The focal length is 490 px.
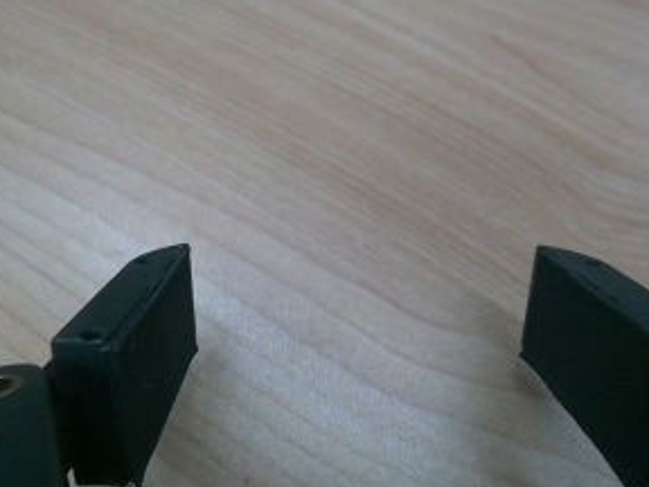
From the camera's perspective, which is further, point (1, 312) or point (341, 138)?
point (341, 138)

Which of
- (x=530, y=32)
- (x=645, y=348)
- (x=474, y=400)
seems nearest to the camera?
(x=645, y=348)

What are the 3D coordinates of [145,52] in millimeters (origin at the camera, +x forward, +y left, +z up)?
(151, 56, 59)

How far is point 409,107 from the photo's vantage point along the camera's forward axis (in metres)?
0.14

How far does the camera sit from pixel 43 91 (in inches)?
5.64

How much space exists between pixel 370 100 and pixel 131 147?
0.227 feet

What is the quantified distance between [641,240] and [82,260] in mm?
140

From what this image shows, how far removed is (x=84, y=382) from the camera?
0.06 m

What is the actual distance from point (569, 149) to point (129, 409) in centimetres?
12.8

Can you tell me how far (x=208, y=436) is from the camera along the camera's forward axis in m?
0.10

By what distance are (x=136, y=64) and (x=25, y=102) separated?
0.110 feet

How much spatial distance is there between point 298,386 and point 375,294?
28mm

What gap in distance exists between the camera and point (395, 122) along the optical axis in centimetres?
14.0

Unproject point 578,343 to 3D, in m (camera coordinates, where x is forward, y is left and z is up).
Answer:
(0.078, -0.040, -0.016)

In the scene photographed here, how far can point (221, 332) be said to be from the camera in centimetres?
11.0

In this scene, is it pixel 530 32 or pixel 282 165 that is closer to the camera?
pixel 282 165

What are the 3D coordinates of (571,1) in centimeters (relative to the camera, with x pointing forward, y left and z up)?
(16.7, -8.4, 8.3)

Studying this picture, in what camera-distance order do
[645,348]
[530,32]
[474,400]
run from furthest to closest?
1. [530,32]
2. [474,400]
3. [645,348]

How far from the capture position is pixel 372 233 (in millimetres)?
123

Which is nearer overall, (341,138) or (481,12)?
(341,138)

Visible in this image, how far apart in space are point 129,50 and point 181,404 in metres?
0.11

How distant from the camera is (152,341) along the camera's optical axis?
72mm

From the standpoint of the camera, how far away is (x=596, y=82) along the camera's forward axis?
150 millimetres
